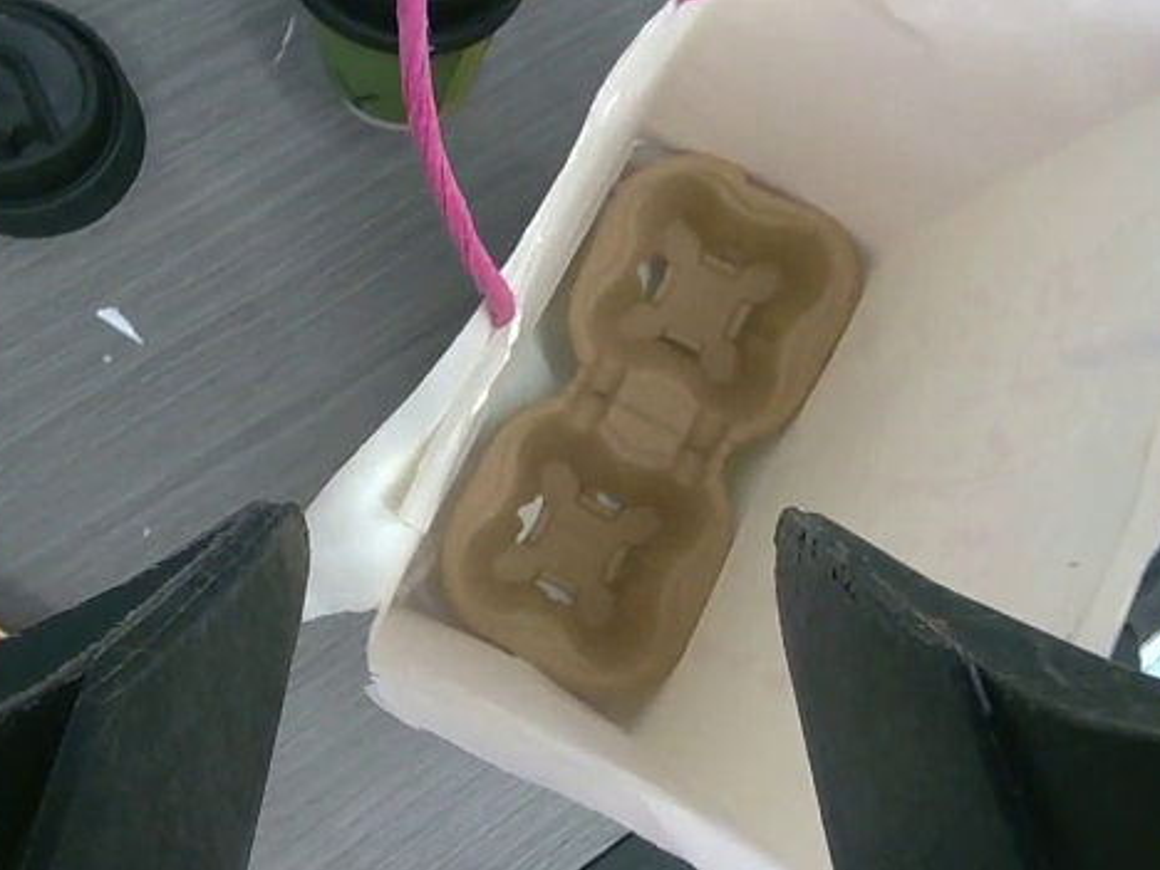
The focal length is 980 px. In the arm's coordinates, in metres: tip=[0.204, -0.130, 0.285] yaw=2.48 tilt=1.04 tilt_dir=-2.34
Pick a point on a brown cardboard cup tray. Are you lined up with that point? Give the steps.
Brown cardboard cup tray: pixel (635, 420)
Going straight down, the gripper lands at: (433, 537)
Offset right in the picture ≈ 0.078 m
Offset up in the picture ≈ 0.046 m
Picture right, in the arm's axes = (cos(yaw), sin(yaw)) = (cos(2.48), sin(2.48)) = (-0.789, 0.614)
Picture up, in the arm's axes = (-sin(yaw), cos(yaw)) = (-0.614, -0.789)
Move = offset right × picture right + offset up × picture up = 0.078 × (-0.789, 0.614) + 0.046 × (-0.614, -0.789) = (-0.090, 0.012) m
Goal = tip + move = (0.204, -0.130) + (-0.090, 0.012) = (0.114, -0.118) m
Distance to move = √((-0.090)² + 0.012²) = 0.091 m
Lined up (within 0.02 m)? 0.091 ≥ 0.02, so no
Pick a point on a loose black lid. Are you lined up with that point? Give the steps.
Loose black lid: pixel (6, 110)
Going straight down, the gripper lands at: (433, 537)
Offset right in the picture ≈ -0.166 m
Offset up in the picture ≈ 0.159 m
Picture right, in the arm's axes = (cos(yaw), sin(yaw)) = (cos(2.48), sin(2.48)) = (-0.789, 0.614)
Picture up, in the arm's axes = (-sin(yaw), cos(yaw)) = (-0.614, -0.789)
Move = offset right × picture right + offset up × picture up = -0.166 × (-0.789, 0.614) + 0.159 × (-0.614, -0.789) = (0.033, -0.227) m
Goal = tip + move = (0.204, -0.130) + (0.033, -0.227) = (0.237, -0.357) m
Distance to move = √(0.033² + (-0.227)²) = 0.229 m
Lined up (within 0.02 m)? 0.229 ≥ 0.02, so no
